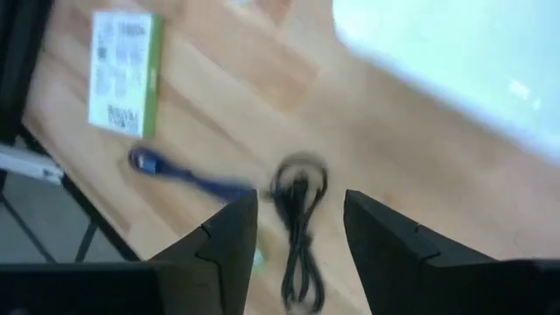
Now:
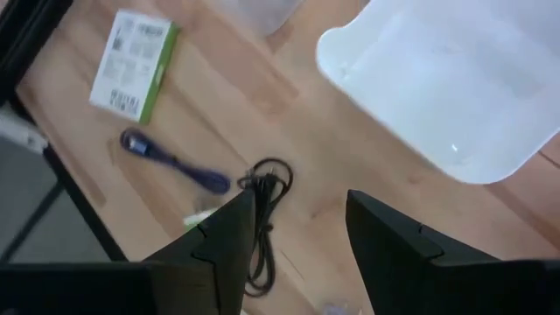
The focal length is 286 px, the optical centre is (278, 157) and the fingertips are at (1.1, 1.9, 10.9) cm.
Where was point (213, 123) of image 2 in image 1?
[223, 126]
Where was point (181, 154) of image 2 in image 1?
[194, 166]
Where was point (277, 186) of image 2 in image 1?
[310, 192]
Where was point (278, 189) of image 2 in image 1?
[311, 195]
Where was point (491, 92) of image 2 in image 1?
out of view
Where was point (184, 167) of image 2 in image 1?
[201, 181]
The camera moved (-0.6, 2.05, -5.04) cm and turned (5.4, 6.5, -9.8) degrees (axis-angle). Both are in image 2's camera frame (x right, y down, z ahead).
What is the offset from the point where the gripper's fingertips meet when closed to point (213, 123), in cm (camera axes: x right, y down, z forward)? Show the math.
Same point in image 1: (223, 126)
Lens distortion: small
Corrected for the turn = (223, 126) rotated by (-5.4, -6.5, 9.8) degrees = (193, 141)
Parallax in x = 193 − 213 = -20 px
Pixels from centre = 193 − 278 = -85 px
Depth = (focal length × move right − pixels from centre × move ahead) / parallax = (286 × (-0.6) − (-85) × (-5.04)) / (-20) = (-171.6 − 428.4) / (-20) = -600 / (-20) = 30.0 cm
Right of the camera = (x − centre x) × depth / focal length = (213 − 278) × 30.0 / 286 = -6.8 cm
Down from the camera = (y − centre y) × depth / focal length = (123 − 157) × 30.0 / 286 = -3.6 cm
Offset = (right, down, depth) − fingertips = (-6.8, -3.6, 30.0) − (1.1, 1.9, 10.9) = (-7.9, -5.5, 19.1) cm
Between the fingers? no
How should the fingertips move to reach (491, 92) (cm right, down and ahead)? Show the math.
Same point in image 1: out of view, so can't triangulate
Depth by eye ≈ 22.1 cm
Right of the camera ≈ 16.7 cm
Down from the camera ≈ -5.1 cm
Offset = (right, down, depth) − fingertips = (16.7, -5.1, 22.1) − (1.1, 1.9, 10.9) = (15.6, -7.0, 11.2) cm
Between the fingers? no
